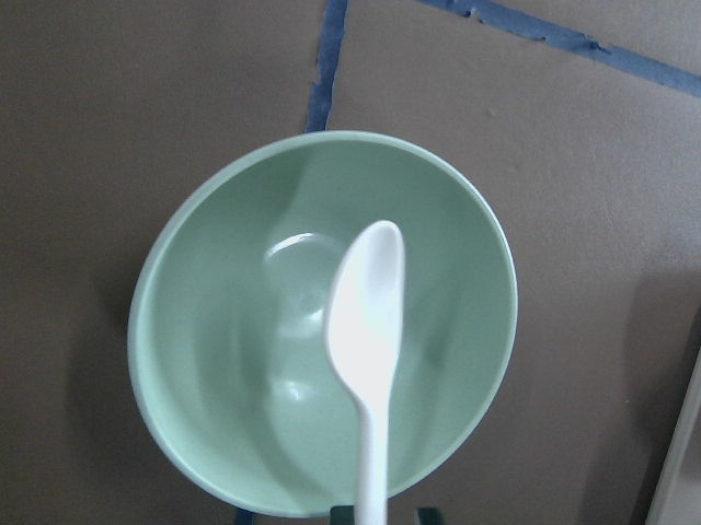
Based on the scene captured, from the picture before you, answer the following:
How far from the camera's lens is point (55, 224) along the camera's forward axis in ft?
0.60

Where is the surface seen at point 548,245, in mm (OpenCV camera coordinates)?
(99, -10, 255)

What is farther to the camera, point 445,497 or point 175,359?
point 445,497

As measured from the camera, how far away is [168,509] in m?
0.22

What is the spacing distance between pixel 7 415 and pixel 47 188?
0.09m

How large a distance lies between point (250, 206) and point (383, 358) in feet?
0.23

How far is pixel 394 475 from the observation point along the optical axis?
0.19 meters

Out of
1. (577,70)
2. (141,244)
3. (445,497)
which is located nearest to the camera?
(141,244)

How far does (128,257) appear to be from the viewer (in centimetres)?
19.3

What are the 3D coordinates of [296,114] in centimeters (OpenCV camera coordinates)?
(-2.2, -6.0, 20.2)

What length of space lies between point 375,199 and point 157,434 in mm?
106

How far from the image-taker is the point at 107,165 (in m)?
0.18

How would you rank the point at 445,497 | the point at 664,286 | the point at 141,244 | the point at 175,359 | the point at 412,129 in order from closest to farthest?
the point at 175,359 < the point at 141,244 < the point at 412,129 < the point at 445,497 < the point at 664,286

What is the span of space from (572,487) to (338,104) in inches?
9.79

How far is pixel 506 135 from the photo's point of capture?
9.23 inches

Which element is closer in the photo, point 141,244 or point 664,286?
point 141,244

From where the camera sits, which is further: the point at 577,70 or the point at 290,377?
the point at 577,70

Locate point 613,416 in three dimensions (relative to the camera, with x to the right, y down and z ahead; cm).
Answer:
(15.1, 8.7, 29.2)

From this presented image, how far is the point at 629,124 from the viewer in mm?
257

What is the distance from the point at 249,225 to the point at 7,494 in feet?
0.47

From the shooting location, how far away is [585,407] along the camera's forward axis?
11.16 inches

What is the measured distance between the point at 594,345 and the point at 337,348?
0.17 m

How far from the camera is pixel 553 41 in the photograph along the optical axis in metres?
0.23
